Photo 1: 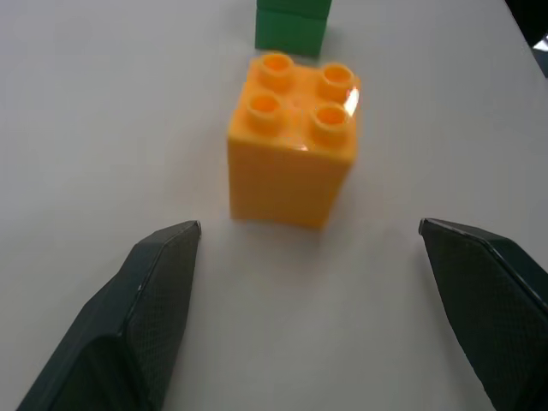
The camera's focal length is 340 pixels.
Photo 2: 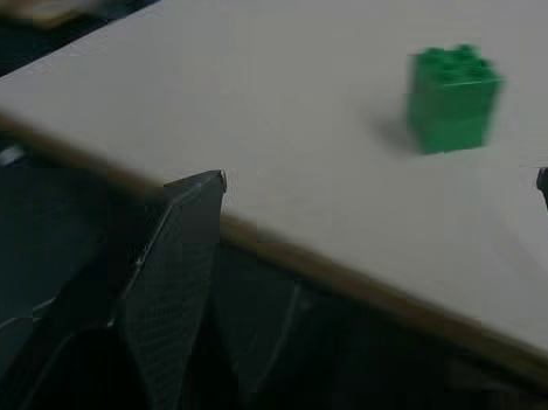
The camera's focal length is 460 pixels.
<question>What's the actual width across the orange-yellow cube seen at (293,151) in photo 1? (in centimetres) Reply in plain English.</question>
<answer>A gripper closing on the orange-yellow cube seen at (293,151) in photo 1 needs an opening of about 3.0 cm.</answer>
